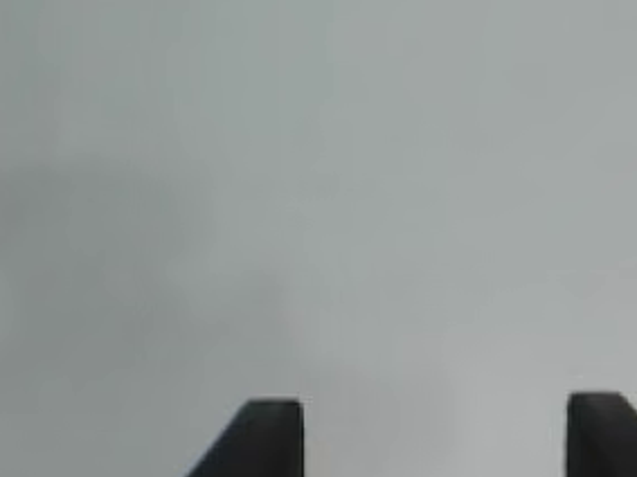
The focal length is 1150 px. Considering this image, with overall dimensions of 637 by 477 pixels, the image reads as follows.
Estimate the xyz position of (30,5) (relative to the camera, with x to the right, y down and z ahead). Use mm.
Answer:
(-113, -92, 464)

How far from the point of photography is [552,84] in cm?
40.3

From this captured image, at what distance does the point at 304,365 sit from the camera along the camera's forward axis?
0.349 metres

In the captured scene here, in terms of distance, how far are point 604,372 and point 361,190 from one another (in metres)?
0.103

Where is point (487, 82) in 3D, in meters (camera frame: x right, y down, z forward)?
(0.060, -0.056, 0.408)

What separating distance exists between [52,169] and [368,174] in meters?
0.110

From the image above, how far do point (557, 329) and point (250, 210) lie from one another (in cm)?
11.0

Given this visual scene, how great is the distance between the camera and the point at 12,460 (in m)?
0.343

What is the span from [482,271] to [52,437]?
13.7cm

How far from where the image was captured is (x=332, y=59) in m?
0.425

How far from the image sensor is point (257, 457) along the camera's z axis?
10.4 cm

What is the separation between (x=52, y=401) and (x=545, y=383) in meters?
0.146

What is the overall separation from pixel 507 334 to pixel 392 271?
43 millimetres

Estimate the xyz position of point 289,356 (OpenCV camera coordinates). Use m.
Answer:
(-0.009, 0.036, 0.351)

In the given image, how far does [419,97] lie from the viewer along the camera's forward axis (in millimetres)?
408

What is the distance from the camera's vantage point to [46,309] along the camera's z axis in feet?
1.228

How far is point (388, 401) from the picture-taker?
33.8cm

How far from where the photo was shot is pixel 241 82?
1.390 ft
